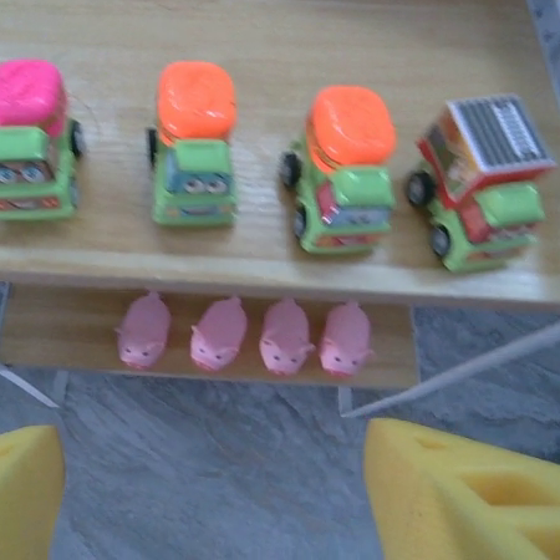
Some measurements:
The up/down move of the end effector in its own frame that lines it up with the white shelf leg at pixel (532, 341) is 1.9 inches down.
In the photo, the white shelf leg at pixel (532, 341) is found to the right of the gripper.
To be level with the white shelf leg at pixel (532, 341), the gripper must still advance 4.1 inches.
